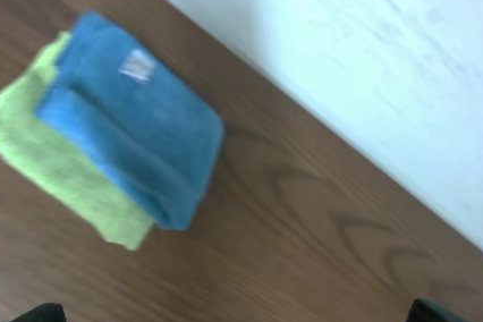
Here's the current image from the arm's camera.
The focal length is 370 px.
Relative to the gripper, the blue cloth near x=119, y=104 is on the left.
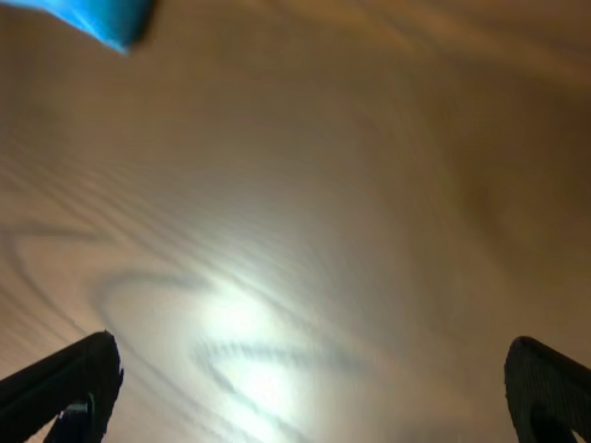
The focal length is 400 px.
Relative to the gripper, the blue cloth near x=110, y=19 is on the left.
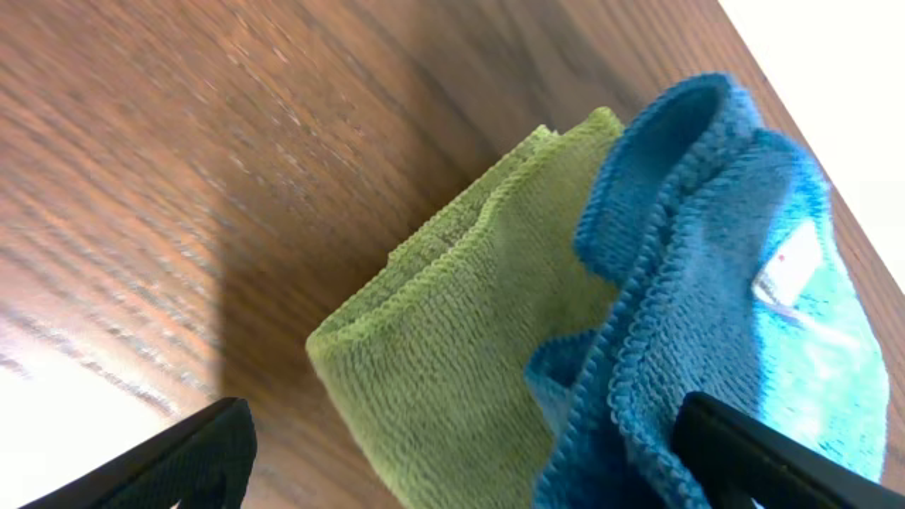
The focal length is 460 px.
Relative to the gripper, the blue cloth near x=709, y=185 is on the right.
